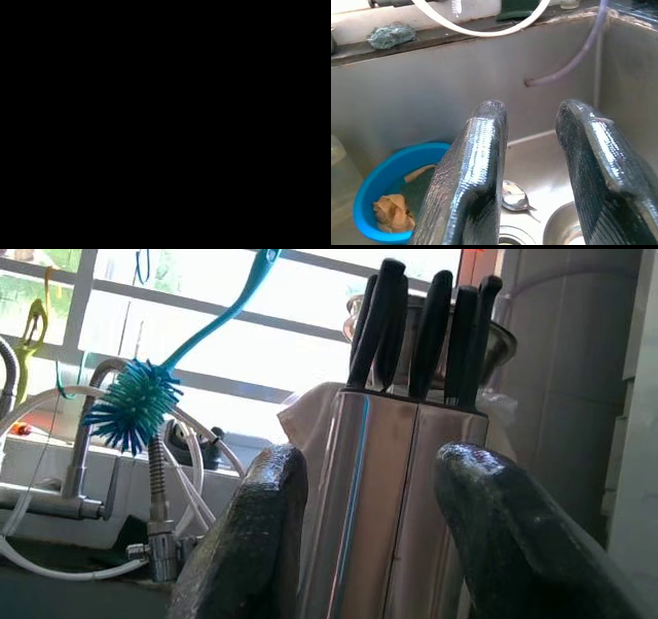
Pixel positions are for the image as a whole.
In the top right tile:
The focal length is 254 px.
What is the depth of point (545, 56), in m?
0.427
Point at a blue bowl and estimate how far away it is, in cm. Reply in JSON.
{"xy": [391, 181], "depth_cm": 40.7}
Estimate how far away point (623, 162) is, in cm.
6.1
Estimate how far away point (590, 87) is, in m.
0.480
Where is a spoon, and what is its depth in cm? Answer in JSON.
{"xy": [514, 196], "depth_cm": 38.0}
